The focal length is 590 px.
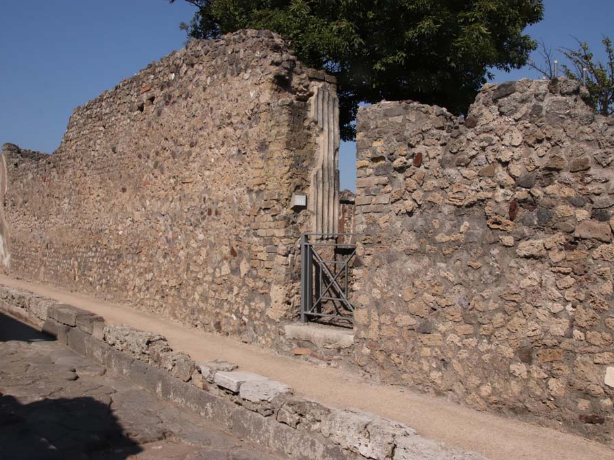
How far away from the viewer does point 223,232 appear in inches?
294

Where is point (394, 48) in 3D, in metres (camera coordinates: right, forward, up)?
(1.82, 12.23, 3.77)

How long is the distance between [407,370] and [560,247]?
5.48ft

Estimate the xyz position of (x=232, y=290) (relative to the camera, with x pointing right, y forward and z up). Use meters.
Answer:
(-0.92, 7.24, -0.74)

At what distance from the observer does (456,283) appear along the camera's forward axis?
4.72 metres

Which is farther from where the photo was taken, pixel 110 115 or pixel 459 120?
pixel 110 115

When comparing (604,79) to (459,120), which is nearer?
(459,120)

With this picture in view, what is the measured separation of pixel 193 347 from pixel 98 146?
227 inches

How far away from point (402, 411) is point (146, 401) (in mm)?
2471

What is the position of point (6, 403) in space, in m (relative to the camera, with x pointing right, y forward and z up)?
(-2.64, 5.19, -1.52)

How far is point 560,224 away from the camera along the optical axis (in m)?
4.15

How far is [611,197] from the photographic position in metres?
3.92

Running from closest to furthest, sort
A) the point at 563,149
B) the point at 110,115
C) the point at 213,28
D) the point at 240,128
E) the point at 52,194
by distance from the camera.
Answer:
the point at 563,149 → the point at 240,128 → the point at 110,115 → the point at 52,194 → the point at 213,28

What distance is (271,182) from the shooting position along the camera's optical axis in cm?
680

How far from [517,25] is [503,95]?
32.1 feet

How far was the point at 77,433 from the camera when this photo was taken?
179 inches

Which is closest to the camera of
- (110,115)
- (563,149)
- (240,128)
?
(563,149)

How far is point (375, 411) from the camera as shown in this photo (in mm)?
4432

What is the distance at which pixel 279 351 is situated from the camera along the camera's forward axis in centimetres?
650

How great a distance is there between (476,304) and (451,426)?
0.96 m

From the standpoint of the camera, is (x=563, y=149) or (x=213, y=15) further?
(x=213, y=15)

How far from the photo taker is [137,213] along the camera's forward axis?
9523 millimetres

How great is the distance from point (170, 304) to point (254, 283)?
212cm
